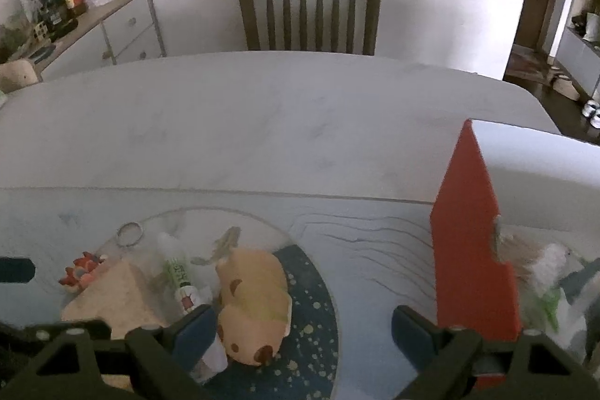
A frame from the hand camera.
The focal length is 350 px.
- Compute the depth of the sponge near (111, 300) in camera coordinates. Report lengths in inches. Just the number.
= 8.5
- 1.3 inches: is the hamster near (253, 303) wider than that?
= yes
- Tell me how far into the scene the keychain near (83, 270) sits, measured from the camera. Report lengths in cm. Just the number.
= 25.5
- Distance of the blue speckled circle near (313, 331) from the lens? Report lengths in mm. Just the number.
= 239
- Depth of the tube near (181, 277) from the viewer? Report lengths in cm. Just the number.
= 24.9
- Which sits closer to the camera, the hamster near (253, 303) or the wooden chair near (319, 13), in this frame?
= hamster
